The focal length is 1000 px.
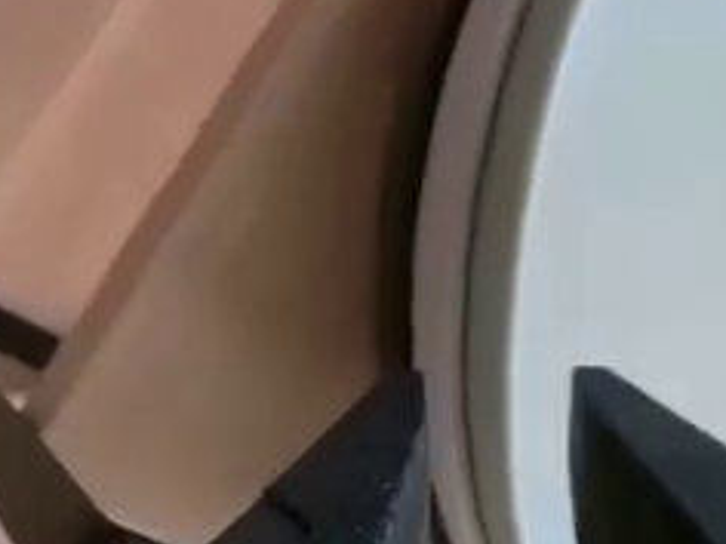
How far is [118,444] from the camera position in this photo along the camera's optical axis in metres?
0.148

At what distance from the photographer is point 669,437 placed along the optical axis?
0.278ft

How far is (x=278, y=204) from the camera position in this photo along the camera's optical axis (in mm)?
154

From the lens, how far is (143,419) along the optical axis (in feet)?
0.489

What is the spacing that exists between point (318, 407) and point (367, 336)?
0.046 ft

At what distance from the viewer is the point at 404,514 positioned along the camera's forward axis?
7.3 cm

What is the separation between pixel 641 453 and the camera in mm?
82

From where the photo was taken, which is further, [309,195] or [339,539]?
[309,195]

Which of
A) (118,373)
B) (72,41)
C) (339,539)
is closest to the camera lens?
(339,539)

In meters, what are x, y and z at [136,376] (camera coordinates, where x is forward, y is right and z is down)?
(0.148, -0.033, 0.015)

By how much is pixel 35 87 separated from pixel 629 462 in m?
0.234

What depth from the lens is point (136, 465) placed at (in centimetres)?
14.9

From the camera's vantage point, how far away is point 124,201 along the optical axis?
0.299 m

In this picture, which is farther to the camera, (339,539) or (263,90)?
(263,90)

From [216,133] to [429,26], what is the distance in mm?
39

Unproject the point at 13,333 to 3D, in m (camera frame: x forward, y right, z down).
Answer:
(0.290, -0.099, 0.017)

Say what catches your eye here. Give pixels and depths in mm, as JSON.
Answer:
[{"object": "board", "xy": [309, 176], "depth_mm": 156}]
